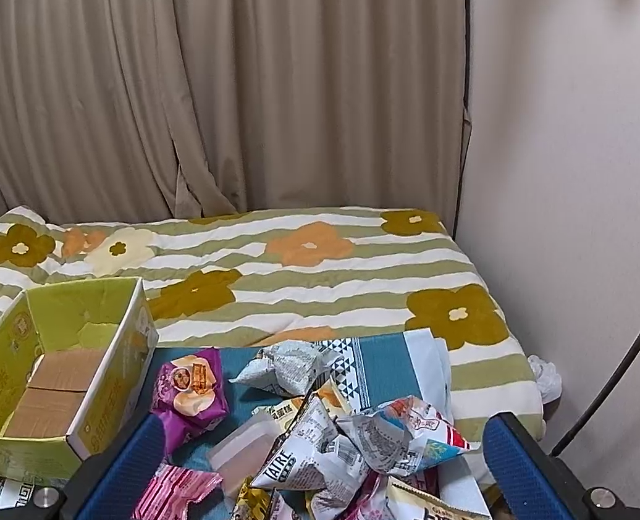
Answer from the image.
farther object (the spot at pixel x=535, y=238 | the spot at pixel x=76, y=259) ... the spot at pixel x=76, y=259
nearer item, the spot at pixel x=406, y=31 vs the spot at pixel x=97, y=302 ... the spot at pixel x=97, y=302
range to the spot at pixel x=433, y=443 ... 30.6 centimeters
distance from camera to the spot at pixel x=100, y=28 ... 113.7 centimeters
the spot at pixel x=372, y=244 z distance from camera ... 123.9 centimeters
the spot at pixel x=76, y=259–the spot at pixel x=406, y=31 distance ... 154.4 centimeters
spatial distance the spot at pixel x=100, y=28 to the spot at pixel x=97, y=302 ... 129.1 centimeters
